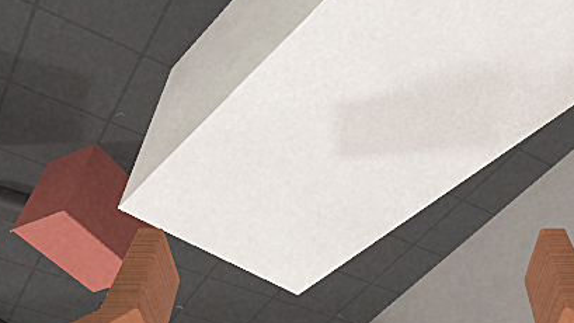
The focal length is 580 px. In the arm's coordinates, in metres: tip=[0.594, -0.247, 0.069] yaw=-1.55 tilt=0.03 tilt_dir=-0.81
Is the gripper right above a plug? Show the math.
Plug: at (3, 202)
Going straight down, the gripper lands at: (350, 145)
Offset right in the image: about -0.158 m
Offset up in the image: about -0.093 m
Image right, in the arm's axes = (cos(yaw), sin(yaw)) = (cos(-1.55), sin(-1.55)) = (0.021, -1.000)
Image up, in the arm's axes = (-sin(yaw), cos(yaw)) = (1.000, 0.021)
Move = offset right * image right + offset up * image up = -0.158 * (0.021, -1.000) + (-0.093) * (1.000, 0.021) = (-0.096, 0.156) m
Target = tip + move = (0.594, -0.247) + (-0.096, 0.156) = (0.498, -0.091) m
Distance to move = sqrt((-0.096)^2 + 0.156^2) = 0.183 m
Lined up (within 0.02 m)? 0.183 >= 0.02, so no
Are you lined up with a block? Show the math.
Block: at (82, 216)
Going straight down, the gripper lands at: (350, 145)
Offset right in the image: about -0.108 m
Offset up in the image: about -0.073 m
Image right, in the arm's axes = (cos(yaw), sin(yaw)) = (cos(-1.55), sin(-1.55)) = (0.021, -1.000)
Image up, in the arm's axes = (-sin(yaw), cos(yaw)) = (1.000, 0.021)
Move = offset right * image right + offset up * image up = -0.108 * (0.021, -1.000) + (-0.073) * (1.000, 0.021) = (-0.075, 0.106) m
Target = tip + move = (0.594, -0.247) + (-0.075, 0.106) = (0.519, -0.141) m
Distance to move = sqrt((-0.075)^2 + 0.106^2) = 0.130 m
Lined up (within 0.02 m)? 0.130 >= 0.02, so no
